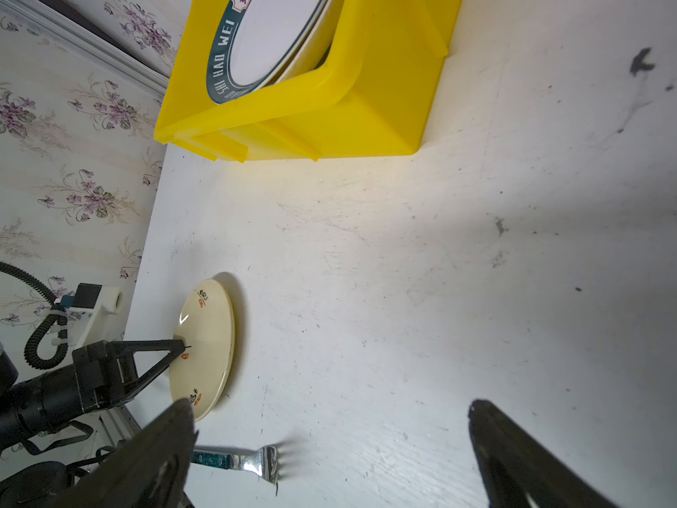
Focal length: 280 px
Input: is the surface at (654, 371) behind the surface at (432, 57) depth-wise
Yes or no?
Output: No.
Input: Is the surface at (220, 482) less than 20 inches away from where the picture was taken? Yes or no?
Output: Yes.
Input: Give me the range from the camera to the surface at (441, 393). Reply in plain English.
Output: 6.5 inches.
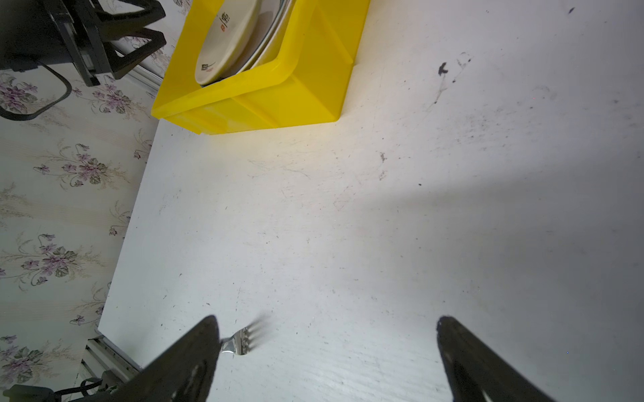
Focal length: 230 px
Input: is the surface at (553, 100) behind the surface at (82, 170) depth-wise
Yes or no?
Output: No.
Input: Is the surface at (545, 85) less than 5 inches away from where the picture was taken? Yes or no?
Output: No.
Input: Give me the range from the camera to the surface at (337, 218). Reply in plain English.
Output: 9.0 inches.
